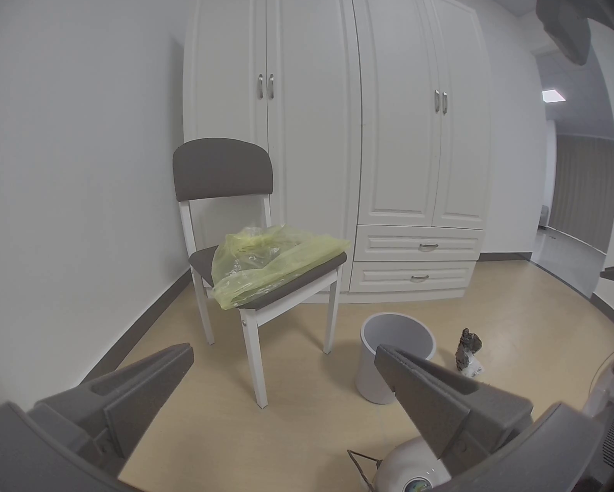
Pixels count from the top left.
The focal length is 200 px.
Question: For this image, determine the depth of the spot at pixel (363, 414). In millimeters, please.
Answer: 507

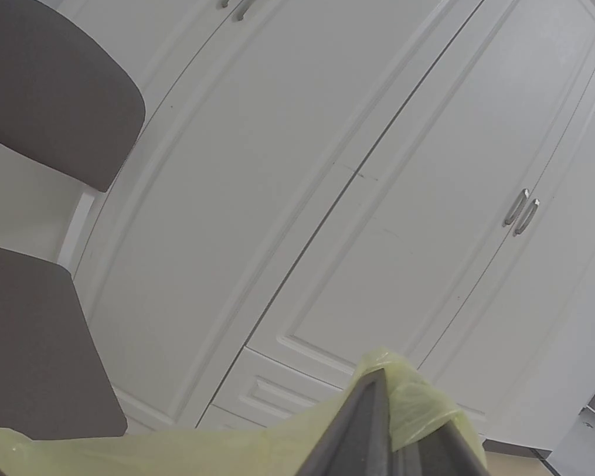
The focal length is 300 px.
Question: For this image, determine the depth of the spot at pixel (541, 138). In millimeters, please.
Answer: 567

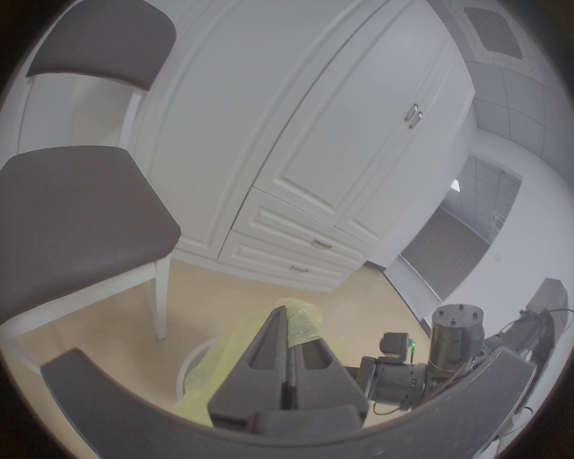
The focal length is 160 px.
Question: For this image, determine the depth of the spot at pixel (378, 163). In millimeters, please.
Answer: 542

